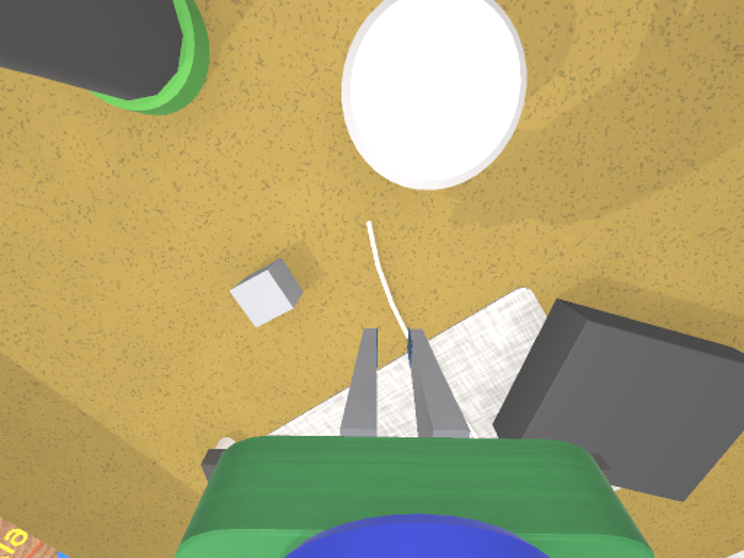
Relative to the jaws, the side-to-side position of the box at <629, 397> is 0.189 metres to the right.
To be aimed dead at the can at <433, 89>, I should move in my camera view up.
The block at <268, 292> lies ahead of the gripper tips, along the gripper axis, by 0.067 metres.
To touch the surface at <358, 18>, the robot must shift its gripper 0.021 metres to the left, 0.162 metres up and 0.127 metres forward.
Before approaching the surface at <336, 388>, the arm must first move 0.046 metres to the left and 0.127 metres down.
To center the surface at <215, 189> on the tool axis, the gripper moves 0.133 metres to the left and 0.054 metres up.
